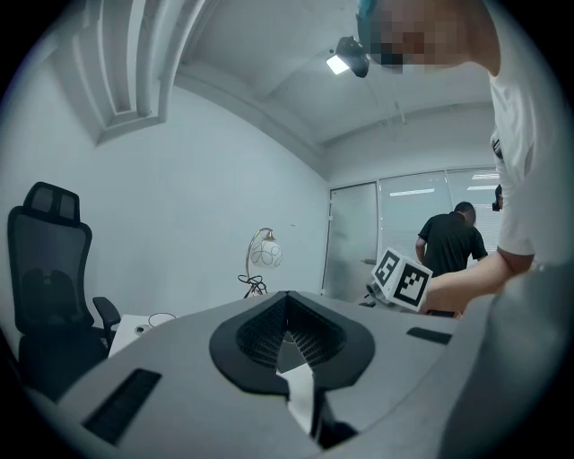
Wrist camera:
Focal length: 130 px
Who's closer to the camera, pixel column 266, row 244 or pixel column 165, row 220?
Pixel column 266, row 244.
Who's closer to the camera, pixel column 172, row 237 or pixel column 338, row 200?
Pixel column 172, row 237.
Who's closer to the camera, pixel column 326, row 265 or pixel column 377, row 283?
Pixel column 377, row 283.
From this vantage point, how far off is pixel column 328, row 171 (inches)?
Approx. 106.7 inches.
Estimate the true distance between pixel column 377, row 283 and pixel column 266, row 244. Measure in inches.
Approx. 16.1 inches.
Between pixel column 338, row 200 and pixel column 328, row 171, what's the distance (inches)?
Approx. 28.8 inches.
